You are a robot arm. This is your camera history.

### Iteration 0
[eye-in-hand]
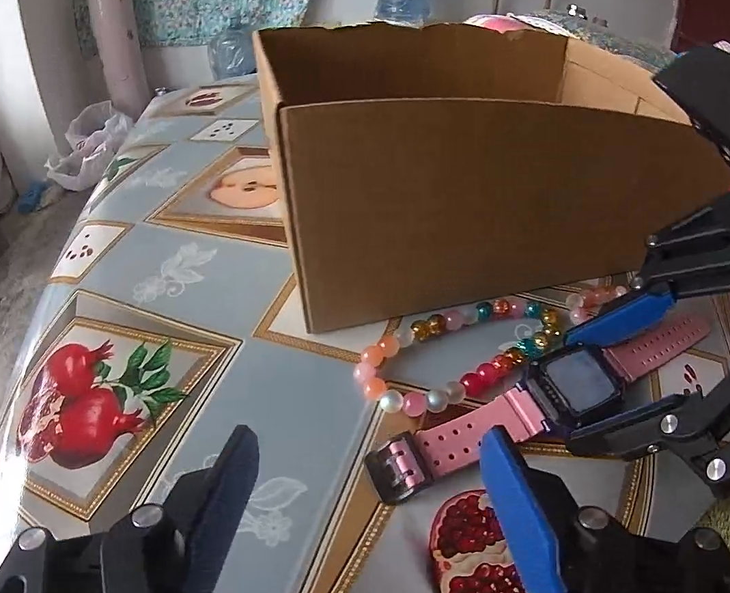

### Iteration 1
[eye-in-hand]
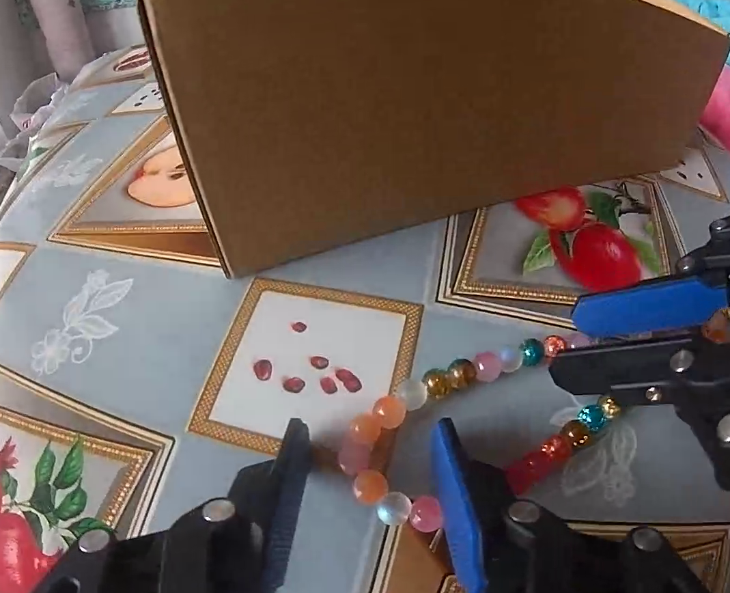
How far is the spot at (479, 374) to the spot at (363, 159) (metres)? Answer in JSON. {"value_m": 0.084}
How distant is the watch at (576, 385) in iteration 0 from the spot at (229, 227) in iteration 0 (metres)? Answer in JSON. {"value_m": 0.230}
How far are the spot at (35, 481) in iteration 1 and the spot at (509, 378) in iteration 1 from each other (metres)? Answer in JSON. {"value_m": 0.180}
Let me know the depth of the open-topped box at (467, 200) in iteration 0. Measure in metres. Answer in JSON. {"value_m": 0.167}
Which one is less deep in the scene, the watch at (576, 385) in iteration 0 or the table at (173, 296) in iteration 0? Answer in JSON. {"value": "watch"}
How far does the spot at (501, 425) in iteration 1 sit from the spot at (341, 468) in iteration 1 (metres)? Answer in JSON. {"value_m": 0.053}
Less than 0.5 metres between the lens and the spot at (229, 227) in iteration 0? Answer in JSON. {"value": true}
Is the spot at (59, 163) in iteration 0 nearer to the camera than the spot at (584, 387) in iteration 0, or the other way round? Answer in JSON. {"value": "spot at (584, 387) in iteration 0"}
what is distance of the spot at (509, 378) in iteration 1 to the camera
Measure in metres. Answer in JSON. {"value_m": 0.138}
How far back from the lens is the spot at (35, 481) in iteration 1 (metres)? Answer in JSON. {"value_m": 0.109}
